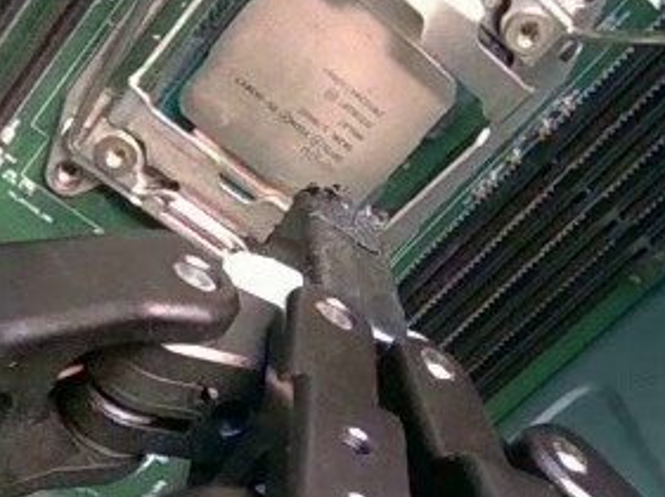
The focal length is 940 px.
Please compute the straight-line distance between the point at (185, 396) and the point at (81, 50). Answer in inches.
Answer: My estimate is 3.8 inches.
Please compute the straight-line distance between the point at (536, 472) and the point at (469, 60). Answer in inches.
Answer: My estimate is 3.4 inches.
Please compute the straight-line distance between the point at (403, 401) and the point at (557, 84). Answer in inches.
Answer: My estimate is 4.0 inches.
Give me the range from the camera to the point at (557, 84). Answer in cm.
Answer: Maybe 19.4 centimetres.
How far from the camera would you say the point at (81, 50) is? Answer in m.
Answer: Approximately 0.183 metres.
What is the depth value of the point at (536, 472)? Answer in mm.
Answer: Approximately 115 millimetres.
